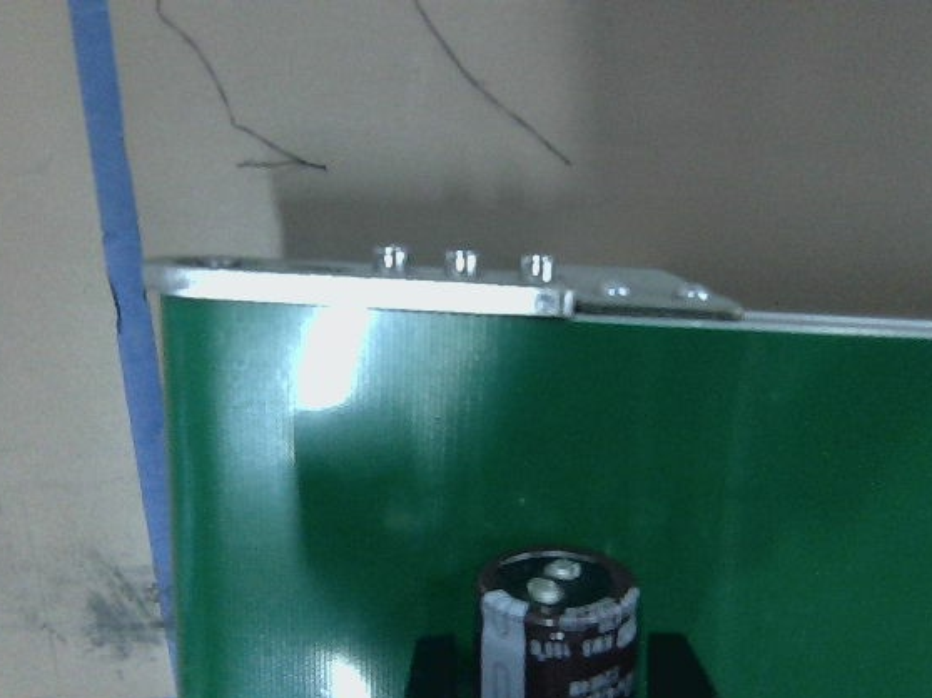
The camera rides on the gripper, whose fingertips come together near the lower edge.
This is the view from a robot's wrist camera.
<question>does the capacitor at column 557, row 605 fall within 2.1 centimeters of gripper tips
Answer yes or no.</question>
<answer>no</answer>
